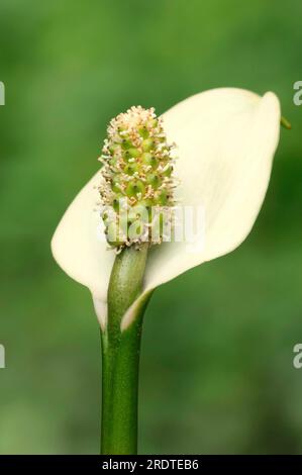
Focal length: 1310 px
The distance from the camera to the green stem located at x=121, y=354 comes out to 20 cm.
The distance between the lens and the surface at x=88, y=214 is 22 cm.
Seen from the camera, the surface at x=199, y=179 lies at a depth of 22 cm.
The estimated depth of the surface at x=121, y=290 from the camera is 20 cm.
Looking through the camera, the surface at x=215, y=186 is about 21 cm away.
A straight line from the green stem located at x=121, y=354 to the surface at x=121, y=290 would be 1 cm long.
